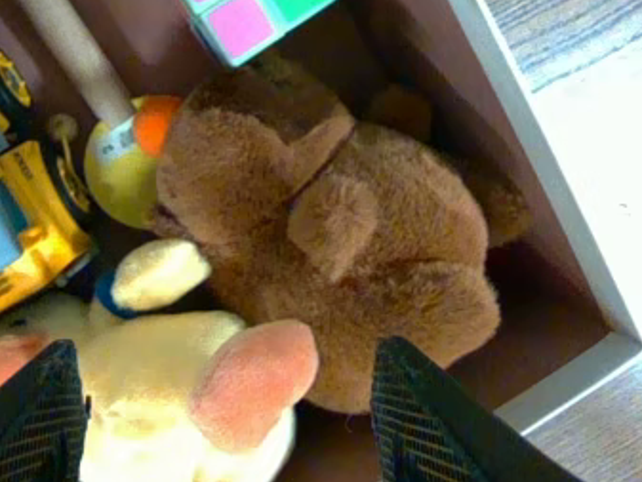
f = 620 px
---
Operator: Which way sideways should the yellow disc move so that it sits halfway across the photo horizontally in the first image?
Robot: right
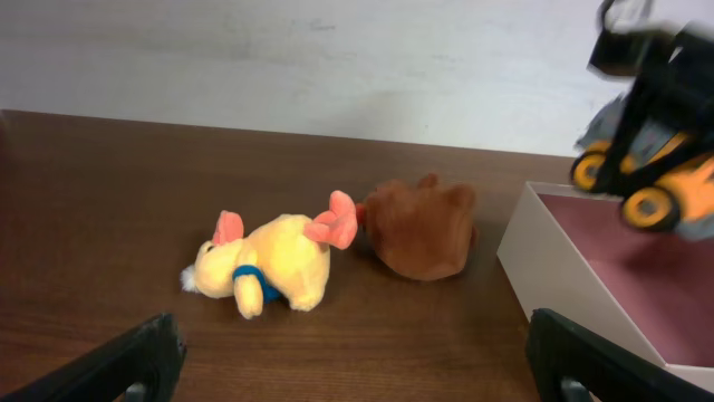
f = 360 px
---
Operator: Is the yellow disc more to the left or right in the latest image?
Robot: right
